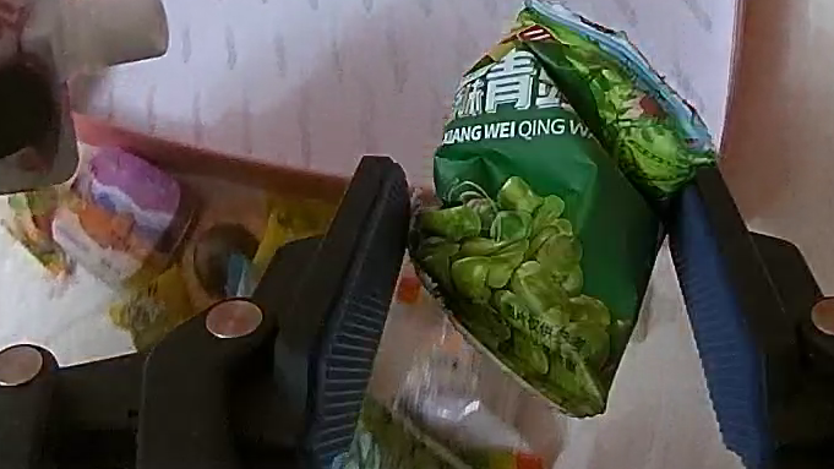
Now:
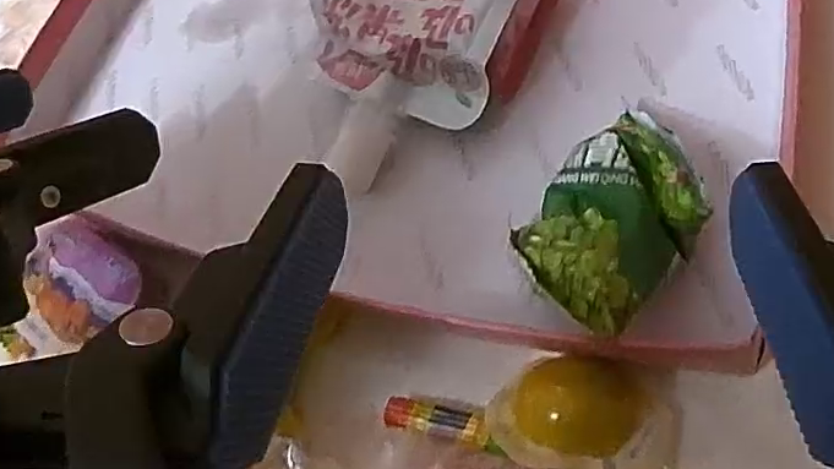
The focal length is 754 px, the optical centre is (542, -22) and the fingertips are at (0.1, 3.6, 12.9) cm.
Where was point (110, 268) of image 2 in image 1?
[151, 184]
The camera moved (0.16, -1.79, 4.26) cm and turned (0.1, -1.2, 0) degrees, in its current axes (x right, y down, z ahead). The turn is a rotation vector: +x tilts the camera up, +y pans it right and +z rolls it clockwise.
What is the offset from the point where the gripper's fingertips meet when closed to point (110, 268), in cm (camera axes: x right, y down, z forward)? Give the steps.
Same point in image 1: (151, 184)
Lens distortion: too large to triangulate
Depth ≈ 19.9 cm
Right of the camera ≈ -13.8 cm
Down from the camera ≈ 9.3 cm
From the fingertips = (right, down, depth) - fingertips = (-13.8, 9.3, 19.9) - (0.1, 3.6, 12.9) = (-13.9, 5.7, 7.0) cm
Would the fingertips close on that exact spot? no
